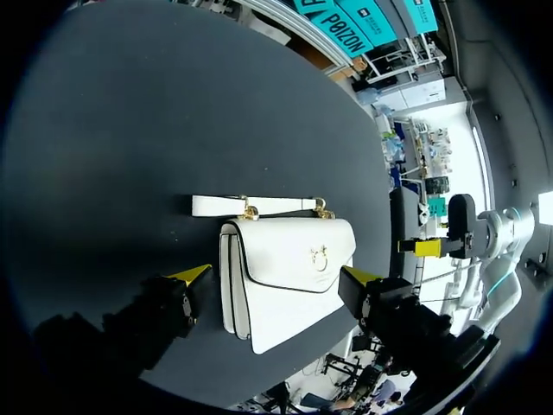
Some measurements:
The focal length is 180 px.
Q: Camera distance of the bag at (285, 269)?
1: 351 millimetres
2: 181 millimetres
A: 2
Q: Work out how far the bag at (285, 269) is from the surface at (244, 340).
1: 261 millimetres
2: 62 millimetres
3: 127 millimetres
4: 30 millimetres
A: 3
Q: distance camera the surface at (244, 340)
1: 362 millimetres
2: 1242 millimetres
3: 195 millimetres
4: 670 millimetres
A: 3
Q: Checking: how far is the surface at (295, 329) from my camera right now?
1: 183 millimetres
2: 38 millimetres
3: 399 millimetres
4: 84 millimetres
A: 1
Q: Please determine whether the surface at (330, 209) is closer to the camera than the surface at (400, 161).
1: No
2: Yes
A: 2
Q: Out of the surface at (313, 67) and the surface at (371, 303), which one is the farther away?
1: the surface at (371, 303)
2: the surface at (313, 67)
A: 2
